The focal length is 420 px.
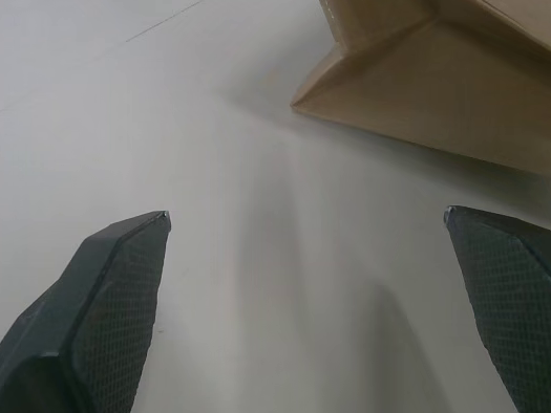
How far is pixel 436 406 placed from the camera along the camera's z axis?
4.00 inches

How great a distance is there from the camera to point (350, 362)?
0.112m

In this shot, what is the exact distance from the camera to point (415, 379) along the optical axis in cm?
10.6

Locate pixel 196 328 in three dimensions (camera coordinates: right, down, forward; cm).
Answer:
(-2.3, 3.6, 12.2)

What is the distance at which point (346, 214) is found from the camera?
140 mm

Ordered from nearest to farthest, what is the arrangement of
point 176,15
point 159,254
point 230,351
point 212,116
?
point 159,254 < point 230,351 < point 212,116 < point 176,15

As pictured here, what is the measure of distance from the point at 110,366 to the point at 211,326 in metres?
0.058

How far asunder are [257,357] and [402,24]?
0.120 metres

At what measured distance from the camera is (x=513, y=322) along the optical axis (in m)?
0.074

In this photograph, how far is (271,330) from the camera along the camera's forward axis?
120 millimetres

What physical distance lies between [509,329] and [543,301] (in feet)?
0.039

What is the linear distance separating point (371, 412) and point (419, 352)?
0.020 meters

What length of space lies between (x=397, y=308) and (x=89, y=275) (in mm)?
85

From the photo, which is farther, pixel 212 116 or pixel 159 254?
pixel 212 116

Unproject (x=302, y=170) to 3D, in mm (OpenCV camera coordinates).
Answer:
(10, -14, 155)

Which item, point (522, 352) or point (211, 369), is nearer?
point (522, 352)

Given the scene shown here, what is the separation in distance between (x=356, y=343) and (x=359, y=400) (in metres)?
0.015

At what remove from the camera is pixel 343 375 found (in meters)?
0.110

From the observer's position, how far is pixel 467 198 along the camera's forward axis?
134 millimetres

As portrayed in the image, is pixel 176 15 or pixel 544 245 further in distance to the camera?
pixel 176 15

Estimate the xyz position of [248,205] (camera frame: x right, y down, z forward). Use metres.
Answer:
(-0.010, 0.000, 0.148)

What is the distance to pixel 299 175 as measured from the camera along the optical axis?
0.154m

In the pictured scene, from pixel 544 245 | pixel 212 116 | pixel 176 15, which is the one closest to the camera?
pixel 544 245
